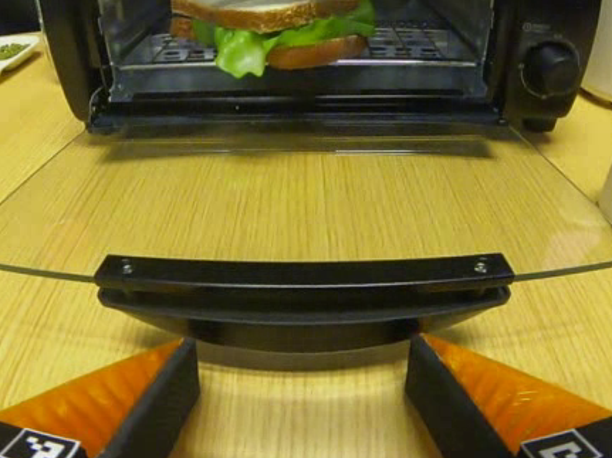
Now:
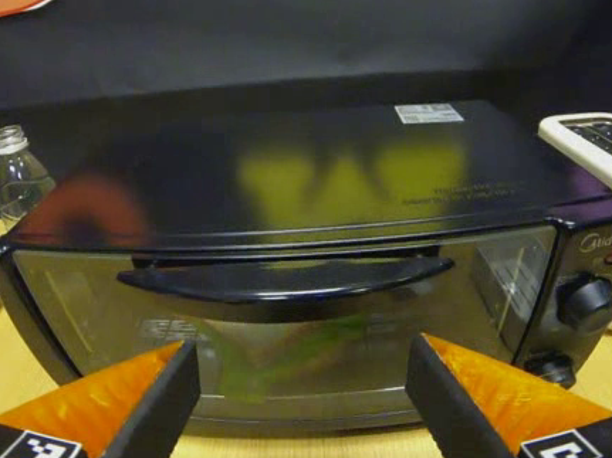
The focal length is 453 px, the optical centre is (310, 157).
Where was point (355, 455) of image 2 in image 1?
[345, 150]
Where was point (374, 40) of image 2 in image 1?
out of view
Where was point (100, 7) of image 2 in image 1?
out of view
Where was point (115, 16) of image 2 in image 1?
out of view
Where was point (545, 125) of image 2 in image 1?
out of view
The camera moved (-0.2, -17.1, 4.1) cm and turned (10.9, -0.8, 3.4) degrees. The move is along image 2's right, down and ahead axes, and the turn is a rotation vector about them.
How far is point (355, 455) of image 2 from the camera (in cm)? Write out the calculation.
In image 1: (345, 150)
Lens distortion: too large to triangulate
Depth ~ 23.0 cm
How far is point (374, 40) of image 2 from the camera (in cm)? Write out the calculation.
In image 1: out of view, so can't triangulate
Depth ~ 54.3 cm
